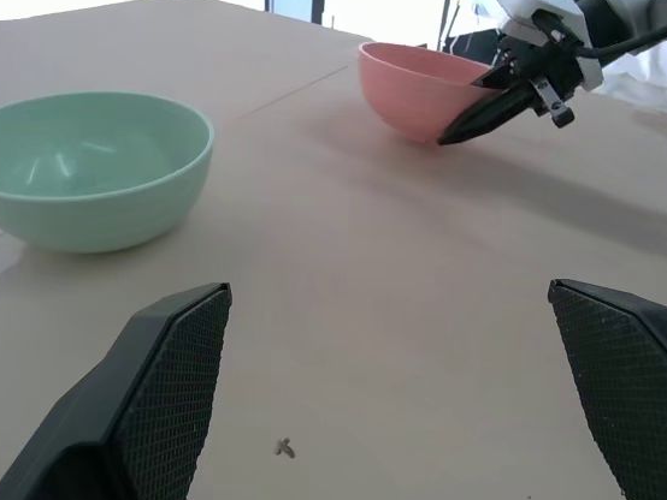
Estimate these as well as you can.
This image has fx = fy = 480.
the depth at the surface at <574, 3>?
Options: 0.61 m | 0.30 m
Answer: 0.30 m
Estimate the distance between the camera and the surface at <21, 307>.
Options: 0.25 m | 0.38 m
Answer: 0.25 m
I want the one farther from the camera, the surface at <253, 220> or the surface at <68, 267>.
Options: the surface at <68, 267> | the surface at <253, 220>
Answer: the surface at <253, 220>
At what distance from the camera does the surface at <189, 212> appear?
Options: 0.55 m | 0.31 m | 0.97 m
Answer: 0.31 m
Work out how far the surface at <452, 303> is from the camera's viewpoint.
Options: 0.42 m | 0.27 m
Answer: 0.27 m
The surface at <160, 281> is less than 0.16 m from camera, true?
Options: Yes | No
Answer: No
